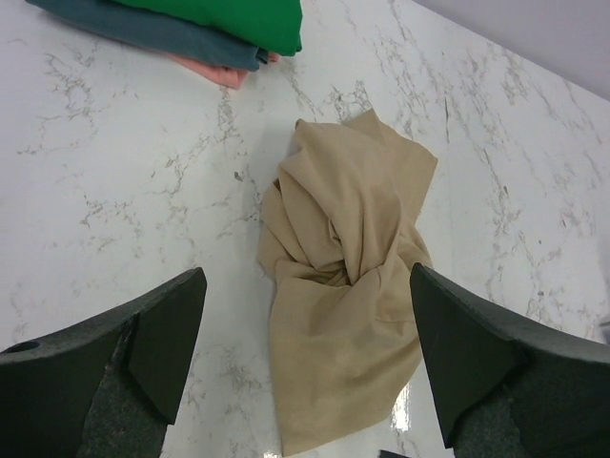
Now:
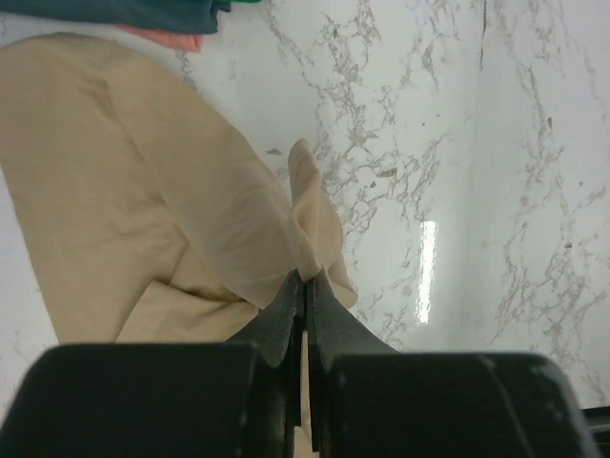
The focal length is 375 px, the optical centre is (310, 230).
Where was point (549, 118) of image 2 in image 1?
[504, 187]
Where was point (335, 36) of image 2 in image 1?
[339, 100]
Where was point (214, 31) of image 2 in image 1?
[256, 69]
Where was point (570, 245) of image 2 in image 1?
[542, 293]
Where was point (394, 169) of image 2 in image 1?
hidden
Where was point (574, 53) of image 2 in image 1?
[514, 146]
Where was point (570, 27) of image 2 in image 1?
[507, 129]
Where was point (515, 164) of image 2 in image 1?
[484, 216]
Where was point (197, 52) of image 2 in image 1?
[237, 90]
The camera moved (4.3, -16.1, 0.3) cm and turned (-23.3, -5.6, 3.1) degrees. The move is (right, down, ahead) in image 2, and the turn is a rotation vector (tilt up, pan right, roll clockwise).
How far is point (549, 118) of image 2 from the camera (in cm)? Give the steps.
Match in image 1: (504, 187)
Lens distortion: small
With the camera's turn undone = (504, 187) rotated by (23.3, 5.6, -3.1) degrees = (582, -9)
Parallax in y = -9 - 118 = -127 px
Pixels from centre = -9 - 230 = -239 px
Depth = (focal length * move down - pixels from centre * move ahead) / parallax = (375 * (-16.1) - (-239) * 0.3) / (-127) = (-6037.5 - (-71.7)) / (-127) = -5965.8 / (-127) = 47.0 cm
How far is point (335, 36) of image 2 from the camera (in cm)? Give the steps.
Match in image 1: (339, 100)
Lens distortion: small
With the camera's turn undone = (339, 100) rotated by (23.3, 5.6, -3.1) degrees = (376, -120)
Parallax in y = -120 - 36 = -156 px
Pixels from centre = -120 - 230 = -350 px
Depth = (focal length * move down - pixels from centre * move ahead) / parallax = (375 * (-16.1) - (-350) * 0.3) / (-156) = (-6037.5 - (-105)) / (-156) = -5932.5 / (-156) = 38.0 cm
